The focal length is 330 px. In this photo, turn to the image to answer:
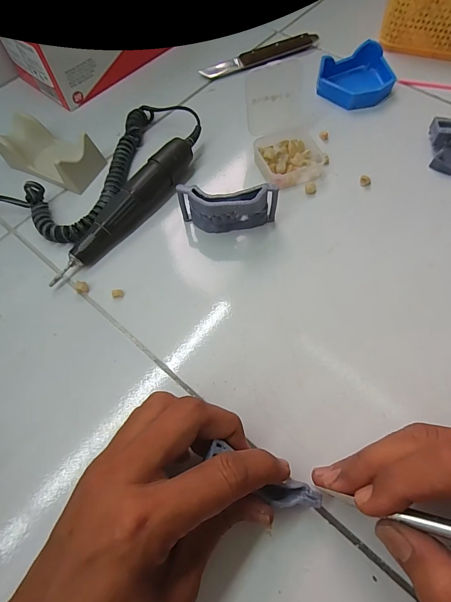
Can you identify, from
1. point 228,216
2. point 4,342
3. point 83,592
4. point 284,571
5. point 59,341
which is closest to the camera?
point 83,592

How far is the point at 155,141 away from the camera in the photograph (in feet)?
1.14

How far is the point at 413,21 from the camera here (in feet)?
1.20

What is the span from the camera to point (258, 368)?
244mm

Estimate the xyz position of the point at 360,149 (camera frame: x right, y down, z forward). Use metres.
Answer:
(0.136, -0.152, 0.334)

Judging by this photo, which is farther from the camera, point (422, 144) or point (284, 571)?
point (422, 144)

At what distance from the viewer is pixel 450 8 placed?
1.134 ft

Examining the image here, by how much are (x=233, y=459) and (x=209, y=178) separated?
256 mm

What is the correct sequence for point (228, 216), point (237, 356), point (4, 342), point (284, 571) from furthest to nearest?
point (4, 342)
point (228, 216)
point (237, 356)
point (284, 571)

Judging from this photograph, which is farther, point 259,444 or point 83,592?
point 259,444

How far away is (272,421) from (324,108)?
32.5 cm

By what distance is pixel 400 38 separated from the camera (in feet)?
1.25

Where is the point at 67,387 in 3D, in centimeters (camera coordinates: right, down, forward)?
(-17.2, 9.4, 36.2)

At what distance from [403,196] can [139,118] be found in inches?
10.75

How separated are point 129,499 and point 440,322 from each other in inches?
9.69

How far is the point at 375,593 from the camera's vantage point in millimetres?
188

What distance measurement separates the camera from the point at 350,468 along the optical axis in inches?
6.93

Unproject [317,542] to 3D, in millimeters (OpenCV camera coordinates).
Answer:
(55, 145, 199)

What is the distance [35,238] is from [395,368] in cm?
32.0

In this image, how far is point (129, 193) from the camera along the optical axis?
0.28 m

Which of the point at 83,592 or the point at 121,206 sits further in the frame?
the point at 121,206

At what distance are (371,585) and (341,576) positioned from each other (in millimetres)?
17

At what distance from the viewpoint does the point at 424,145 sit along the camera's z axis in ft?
1.08
